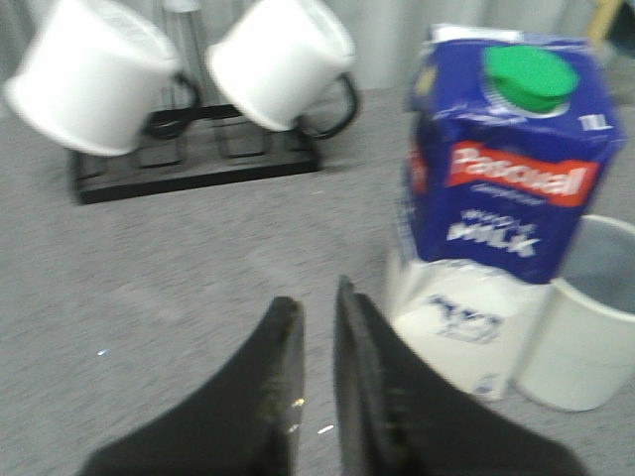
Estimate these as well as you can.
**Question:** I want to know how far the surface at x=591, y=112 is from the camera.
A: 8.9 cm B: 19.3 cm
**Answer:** B

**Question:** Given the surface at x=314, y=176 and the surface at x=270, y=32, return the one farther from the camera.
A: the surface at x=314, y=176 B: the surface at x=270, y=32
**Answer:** A

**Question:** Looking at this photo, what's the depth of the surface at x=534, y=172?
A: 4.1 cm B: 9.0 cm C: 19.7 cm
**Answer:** C

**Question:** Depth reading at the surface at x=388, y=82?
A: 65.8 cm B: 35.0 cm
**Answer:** A

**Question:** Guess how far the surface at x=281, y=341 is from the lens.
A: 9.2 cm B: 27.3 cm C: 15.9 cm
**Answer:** A

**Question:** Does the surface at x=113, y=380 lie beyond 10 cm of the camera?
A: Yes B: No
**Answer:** A

